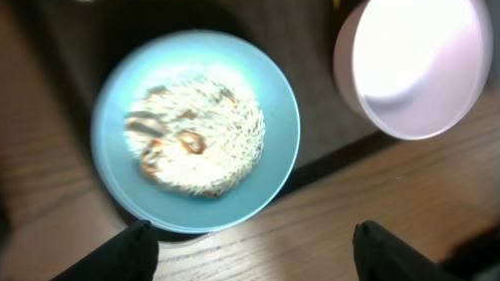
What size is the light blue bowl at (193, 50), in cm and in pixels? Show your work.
Real size ≈ 12.7 cm
Edges: (91, 131), (299, 131)
Size in the image = 299 - 91 = 208 px
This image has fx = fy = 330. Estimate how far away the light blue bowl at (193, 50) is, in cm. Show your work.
Distance from the camera = focal length * real size / size in the image = 330 * 12.7 / 208 = 20.1 cm
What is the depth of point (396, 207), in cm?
30.1
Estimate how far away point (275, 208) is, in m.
0.263
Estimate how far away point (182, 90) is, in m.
0.226
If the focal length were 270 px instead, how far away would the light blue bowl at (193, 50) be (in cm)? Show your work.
Distance from the camera = focal length * real size / size in the image = 270 * 12.7 / 208 = 16.5 cm
